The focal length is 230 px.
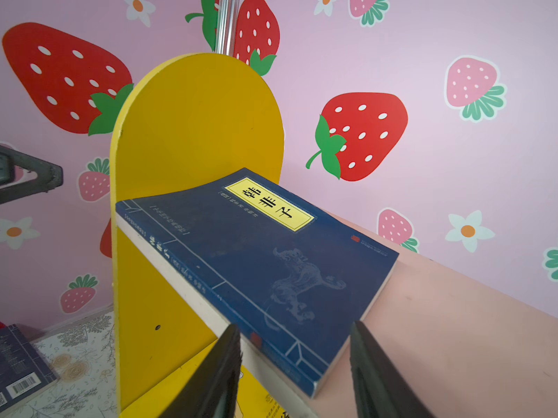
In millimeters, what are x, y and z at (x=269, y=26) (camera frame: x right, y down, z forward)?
(-21, -414, 561)

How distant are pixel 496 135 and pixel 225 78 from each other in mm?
383

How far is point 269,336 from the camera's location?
10.8 cm

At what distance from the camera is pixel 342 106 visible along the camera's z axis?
470 millimetres

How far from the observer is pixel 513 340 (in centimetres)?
14.0

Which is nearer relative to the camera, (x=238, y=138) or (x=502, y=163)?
(x=238, y=138)

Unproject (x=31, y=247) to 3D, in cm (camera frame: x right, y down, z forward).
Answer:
(-49.8, 7.2, 51.3)

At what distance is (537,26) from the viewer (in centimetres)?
28.1

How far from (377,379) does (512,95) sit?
43.3 centimetres

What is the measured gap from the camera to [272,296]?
0.422 ft

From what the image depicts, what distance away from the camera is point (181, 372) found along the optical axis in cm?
31.3

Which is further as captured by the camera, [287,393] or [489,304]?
[489,304]

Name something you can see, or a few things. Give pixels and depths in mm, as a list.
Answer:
- navy book (272, 253): 161 mm

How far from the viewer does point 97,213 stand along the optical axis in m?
0.576

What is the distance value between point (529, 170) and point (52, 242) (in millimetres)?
869

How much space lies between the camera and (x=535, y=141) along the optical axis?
294mm

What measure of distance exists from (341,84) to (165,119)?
38.6 cm

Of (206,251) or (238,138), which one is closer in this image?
(206,251)
